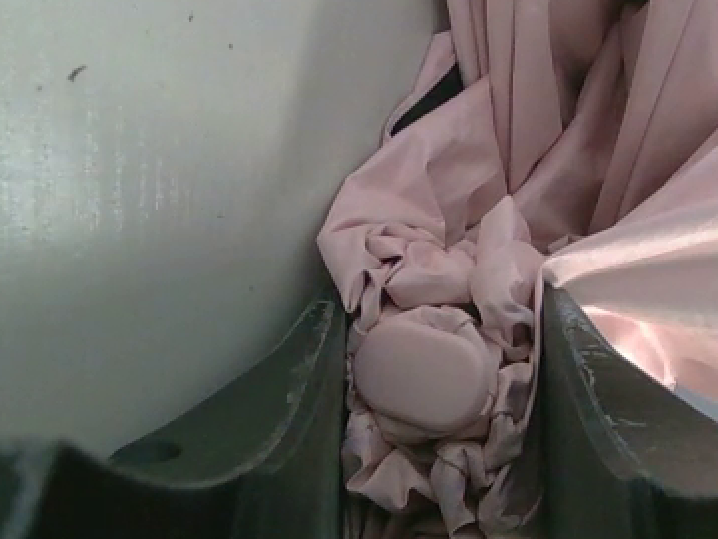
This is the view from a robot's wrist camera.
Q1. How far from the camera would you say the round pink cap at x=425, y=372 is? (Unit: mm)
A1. about 125 millimeters

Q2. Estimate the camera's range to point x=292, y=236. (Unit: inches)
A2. about 5.7 inches

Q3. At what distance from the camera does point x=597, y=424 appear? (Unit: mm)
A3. about 83 millimeters

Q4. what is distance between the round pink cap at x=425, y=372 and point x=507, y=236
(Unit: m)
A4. about 0.035 meters

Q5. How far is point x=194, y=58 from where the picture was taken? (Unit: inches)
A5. about 4.5 inches

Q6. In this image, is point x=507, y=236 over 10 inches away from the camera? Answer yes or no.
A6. no

